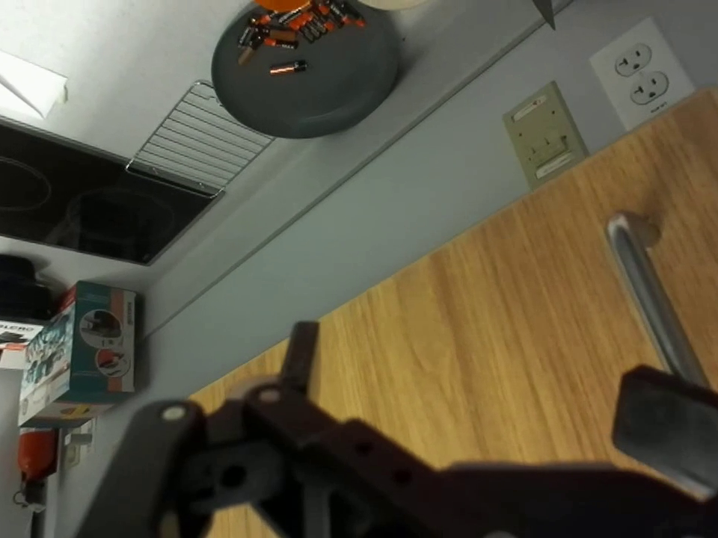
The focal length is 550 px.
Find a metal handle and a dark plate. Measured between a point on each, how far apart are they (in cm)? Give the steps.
Metal handle: pixel (668, 335), depth ≈ 14.4 cm
Dark plate: pixel (313, 103), depth ≈ 81.4 cm
Gap in the image plane ≈ 30.4 cm
Depth gap = 81.4 − 14.4 = 67.0 cm
Distance = √(gap in the image plane² + depth gap²) = √(30.4² + 67.0²) = 73.6 cm
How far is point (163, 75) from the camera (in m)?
0.755
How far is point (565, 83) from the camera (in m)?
0.620
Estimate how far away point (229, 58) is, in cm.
73.2
